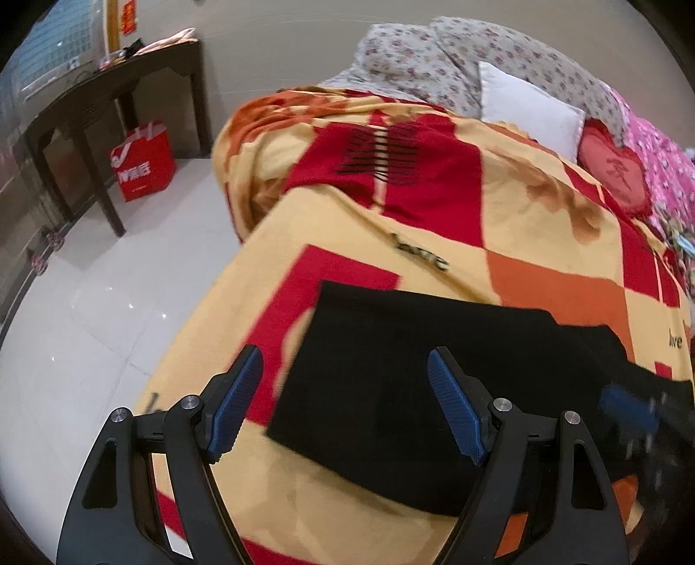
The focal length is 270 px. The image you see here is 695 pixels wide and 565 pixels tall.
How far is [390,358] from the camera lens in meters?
0.16

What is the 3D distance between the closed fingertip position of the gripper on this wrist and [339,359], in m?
0.03

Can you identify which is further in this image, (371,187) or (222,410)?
(371,187)

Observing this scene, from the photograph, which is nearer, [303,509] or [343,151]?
[303,509]

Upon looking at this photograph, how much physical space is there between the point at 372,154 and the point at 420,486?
1.087 ft

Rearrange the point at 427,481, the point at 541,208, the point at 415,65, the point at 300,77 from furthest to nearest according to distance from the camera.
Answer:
1. the point at 300,77
2. the point at 415,65
3. the point at 541,208
4. the point at 427,481

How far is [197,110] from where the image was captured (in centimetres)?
118.9

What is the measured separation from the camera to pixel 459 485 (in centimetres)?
11.1

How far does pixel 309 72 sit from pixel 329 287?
1.29m

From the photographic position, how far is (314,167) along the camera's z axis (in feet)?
1.02

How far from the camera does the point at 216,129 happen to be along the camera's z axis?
1.34 meters

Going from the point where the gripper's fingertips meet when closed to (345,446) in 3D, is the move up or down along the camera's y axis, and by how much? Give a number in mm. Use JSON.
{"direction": "down", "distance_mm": 53}

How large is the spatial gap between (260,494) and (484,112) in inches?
35.93

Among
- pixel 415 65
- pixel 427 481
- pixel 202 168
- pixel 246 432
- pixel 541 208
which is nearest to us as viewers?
pixel 427 481

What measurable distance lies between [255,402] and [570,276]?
35.2 centimetres

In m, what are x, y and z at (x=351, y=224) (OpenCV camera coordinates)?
(0.007, -0.059, 0.260)

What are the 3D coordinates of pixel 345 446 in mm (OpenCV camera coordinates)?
(0, 87, 125)

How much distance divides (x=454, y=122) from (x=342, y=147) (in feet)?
0.69

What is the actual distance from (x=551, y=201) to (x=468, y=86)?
2.148 ft

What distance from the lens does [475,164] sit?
274 millimetres

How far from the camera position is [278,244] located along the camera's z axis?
240mm

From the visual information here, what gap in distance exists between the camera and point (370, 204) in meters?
0.28

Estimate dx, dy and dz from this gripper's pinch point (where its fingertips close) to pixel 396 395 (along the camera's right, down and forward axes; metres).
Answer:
(0.030, 0.029, 0.011)

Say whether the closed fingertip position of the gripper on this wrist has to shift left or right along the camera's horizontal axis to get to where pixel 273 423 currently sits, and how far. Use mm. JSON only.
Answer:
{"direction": "left", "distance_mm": 41}

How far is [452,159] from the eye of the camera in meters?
0.28

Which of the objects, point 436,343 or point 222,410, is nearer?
point 222,410

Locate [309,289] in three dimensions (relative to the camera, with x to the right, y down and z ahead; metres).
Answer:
(-0.028, 0.004, 0.213)
